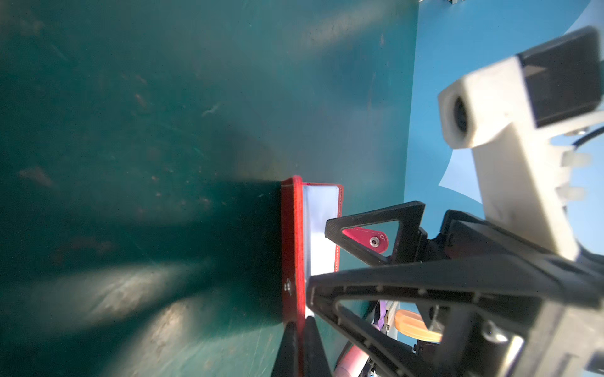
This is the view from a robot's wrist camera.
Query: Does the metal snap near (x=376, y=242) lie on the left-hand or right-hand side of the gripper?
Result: right
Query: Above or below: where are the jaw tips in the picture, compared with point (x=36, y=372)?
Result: above
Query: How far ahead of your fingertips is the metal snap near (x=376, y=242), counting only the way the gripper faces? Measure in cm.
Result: 8.4
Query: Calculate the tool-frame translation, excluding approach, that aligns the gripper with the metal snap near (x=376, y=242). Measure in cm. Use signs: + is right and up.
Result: 6.6, -2.5
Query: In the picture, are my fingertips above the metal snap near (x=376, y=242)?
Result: no
